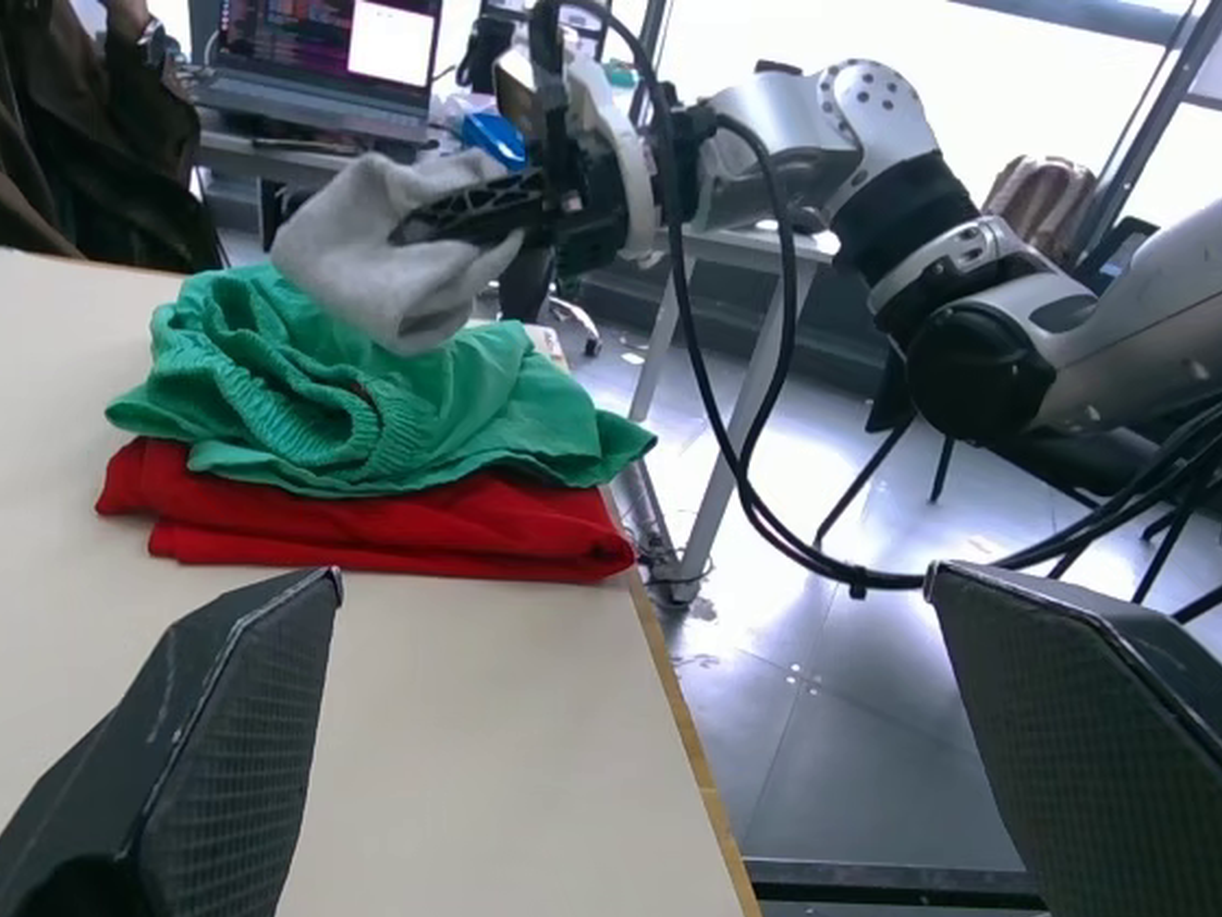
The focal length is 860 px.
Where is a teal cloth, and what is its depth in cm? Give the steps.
Location: (284, 397)
Endpoints: (153, 350), (632, 461)
Span in the image = √((632 - 153)² + (461 - 350)²) = 492 px
Real span ≈ 22.9 cm
Depth = focal length × real span / span in the image = 860 × 22.9 / 492 = 40.0 cm
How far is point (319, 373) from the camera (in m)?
0.375
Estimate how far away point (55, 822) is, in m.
0.059
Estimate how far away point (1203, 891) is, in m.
0.061
